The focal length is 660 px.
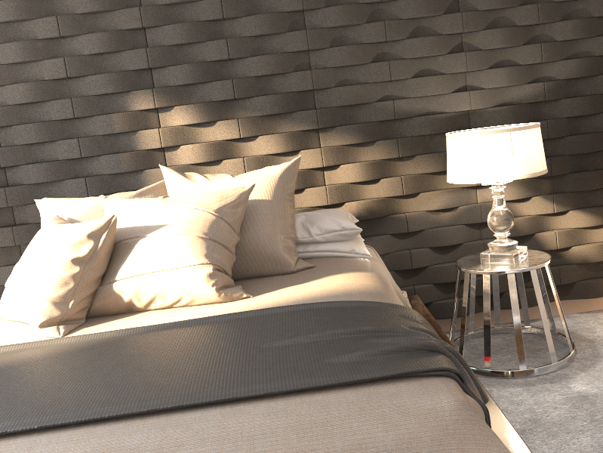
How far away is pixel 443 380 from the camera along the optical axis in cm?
161

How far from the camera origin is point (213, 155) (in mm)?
3413

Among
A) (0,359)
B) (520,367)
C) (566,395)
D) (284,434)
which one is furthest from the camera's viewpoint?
(520,367)

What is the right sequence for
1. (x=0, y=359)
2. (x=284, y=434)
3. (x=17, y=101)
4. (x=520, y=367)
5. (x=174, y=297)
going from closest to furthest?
1. (x=284, y=434)
2. (x=0, y=359)
3. (x=174, y=297)
4. (x=520, y=367)
5. (x=17, y=101)

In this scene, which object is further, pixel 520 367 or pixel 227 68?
pixel 227 68

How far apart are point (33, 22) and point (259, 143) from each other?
1.24 metres

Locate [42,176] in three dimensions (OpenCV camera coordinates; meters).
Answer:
(-1.29, -0.25, 3.41)

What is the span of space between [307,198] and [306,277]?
0.87 meters

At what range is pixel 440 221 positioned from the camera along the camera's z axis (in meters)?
3.51

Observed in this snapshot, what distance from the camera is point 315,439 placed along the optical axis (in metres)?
1.45

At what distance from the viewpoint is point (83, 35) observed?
3.33 meters

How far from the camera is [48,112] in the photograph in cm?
340

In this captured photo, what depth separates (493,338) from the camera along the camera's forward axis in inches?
136

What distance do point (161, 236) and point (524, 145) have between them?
1.58 m

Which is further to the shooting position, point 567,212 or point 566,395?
point 567,212

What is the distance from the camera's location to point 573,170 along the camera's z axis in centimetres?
347

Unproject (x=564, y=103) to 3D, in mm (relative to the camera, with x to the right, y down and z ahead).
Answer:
(1385, -646, 3407)

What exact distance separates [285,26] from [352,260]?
49.6 inches

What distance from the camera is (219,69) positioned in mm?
3378

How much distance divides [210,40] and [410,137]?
1128mm

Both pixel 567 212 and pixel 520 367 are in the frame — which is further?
pixel 567 212

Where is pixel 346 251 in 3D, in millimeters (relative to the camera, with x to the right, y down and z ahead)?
(207, 112, 3024)

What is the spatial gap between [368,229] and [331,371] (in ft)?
6.28
